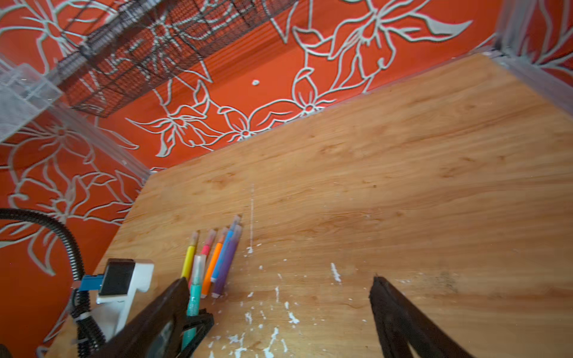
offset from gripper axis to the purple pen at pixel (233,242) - 9.4 cm left; 22.9 cm down
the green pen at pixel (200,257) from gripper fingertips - 23.5 cm
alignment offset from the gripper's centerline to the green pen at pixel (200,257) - 11.2 cm left; 14.5 cm down
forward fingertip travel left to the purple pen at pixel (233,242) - 25.8 cm
